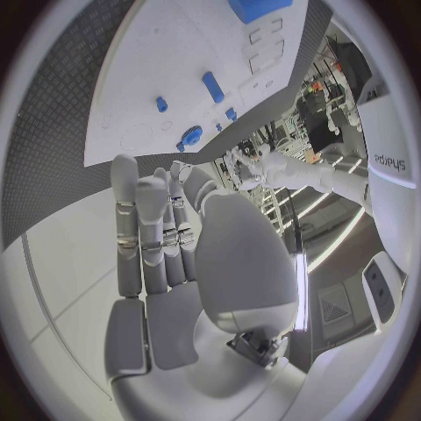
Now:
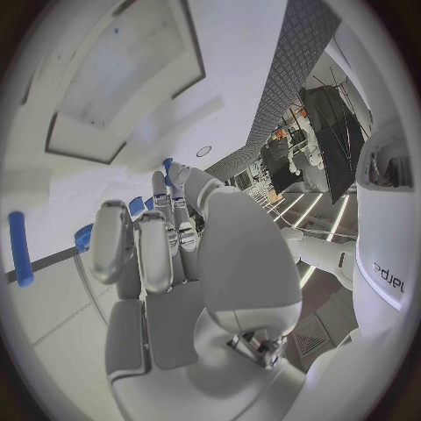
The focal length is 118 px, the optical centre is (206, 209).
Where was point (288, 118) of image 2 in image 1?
[324, 71]
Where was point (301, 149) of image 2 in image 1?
[339, 105]
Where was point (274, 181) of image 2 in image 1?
[312, 139]
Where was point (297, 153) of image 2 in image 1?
[335, 110]
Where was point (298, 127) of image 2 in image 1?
[335, 81]
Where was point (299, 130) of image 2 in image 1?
[336, 84]
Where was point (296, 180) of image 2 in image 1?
[335, 140]
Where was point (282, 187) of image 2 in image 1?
[321, 146]
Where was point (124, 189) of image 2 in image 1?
[231, 90]
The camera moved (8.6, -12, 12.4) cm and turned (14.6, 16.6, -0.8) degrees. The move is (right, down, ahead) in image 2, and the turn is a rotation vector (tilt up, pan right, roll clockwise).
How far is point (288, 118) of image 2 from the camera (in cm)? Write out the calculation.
Same point in image 1: (324, 71)
Lens distortion: too large to triangulate
Depth by eye ≈ 147.7 cm
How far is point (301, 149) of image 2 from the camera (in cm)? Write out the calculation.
Same point in image 1: (339, 105)
Lens distortion: too large to triangulate
Depth by eye ≈ 156.2 cm
